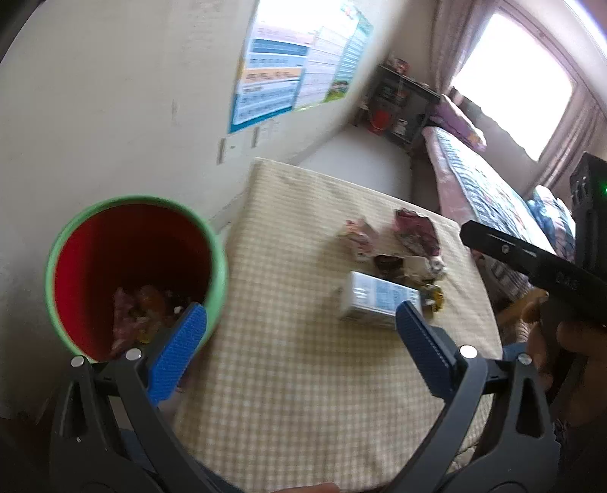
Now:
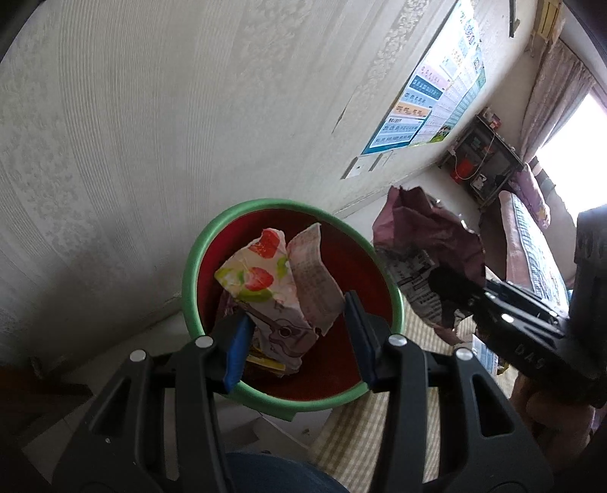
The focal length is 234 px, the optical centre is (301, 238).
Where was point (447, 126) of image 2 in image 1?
[340, 82]
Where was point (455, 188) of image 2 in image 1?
[378, 140]
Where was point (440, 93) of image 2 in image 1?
[305, 48]
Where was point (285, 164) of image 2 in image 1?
[138, 169]
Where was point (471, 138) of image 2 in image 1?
[381, 89]
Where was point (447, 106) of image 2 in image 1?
[326, 60]
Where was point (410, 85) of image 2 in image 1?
[252, 51]
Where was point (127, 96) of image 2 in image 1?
out of view
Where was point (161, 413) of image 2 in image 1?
on the gripper
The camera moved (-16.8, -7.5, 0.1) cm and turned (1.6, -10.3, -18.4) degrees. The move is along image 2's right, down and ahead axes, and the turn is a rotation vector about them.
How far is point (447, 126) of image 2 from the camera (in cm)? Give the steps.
Match in image 1: (340, 82)
Lens distortion: too large to triangulate
Depth ≈ 110.0 cm
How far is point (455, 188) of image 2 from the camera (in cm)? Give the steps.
Match in image 1: (378, 140)
Lens distortion: too large to triangulate
Depth ≈ 189.7 cm
